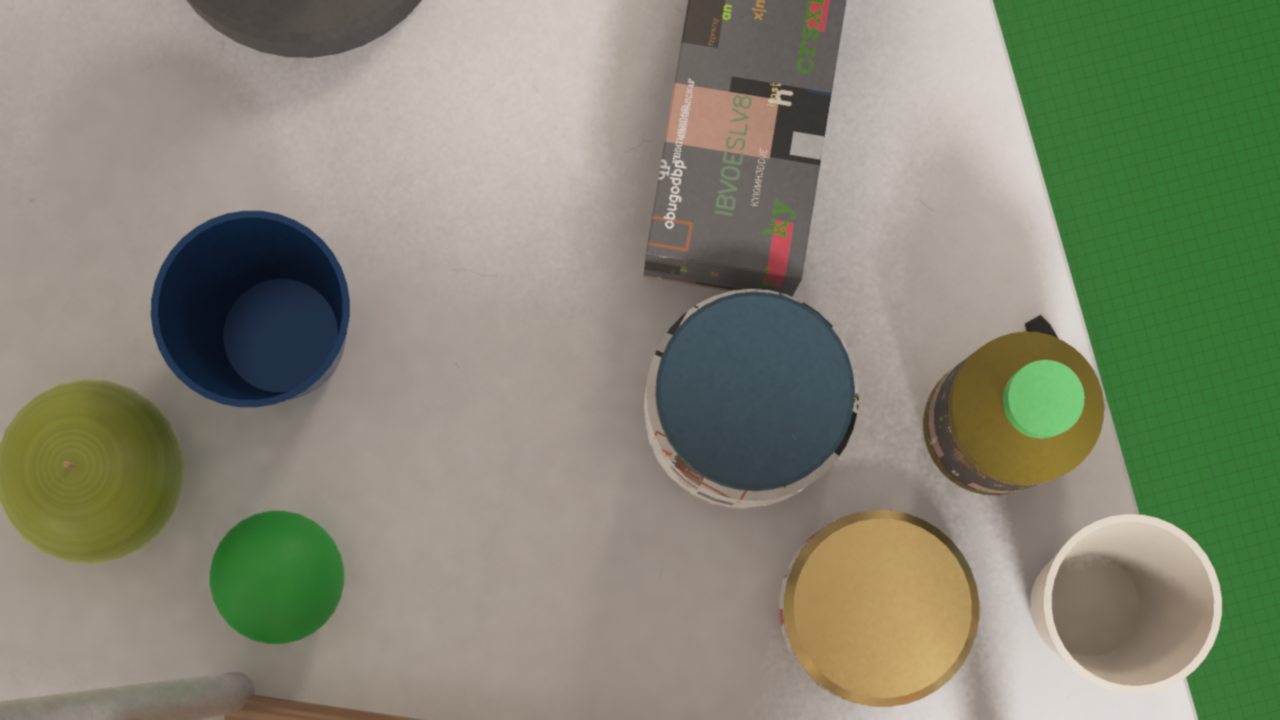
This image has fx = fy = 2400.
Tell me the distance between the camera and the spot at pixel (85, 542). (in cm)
100.8 centimeters

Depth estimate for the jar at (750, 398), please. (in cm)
98.0 centimeters

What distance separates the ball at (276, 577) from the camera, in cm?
101.0 centimeters

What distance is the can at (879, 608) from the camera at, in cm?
103.4 centimeters

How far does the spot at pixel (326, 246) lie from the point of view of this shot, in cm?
98.7 centimeters

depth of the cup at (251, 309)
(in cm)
107.6 centimeters

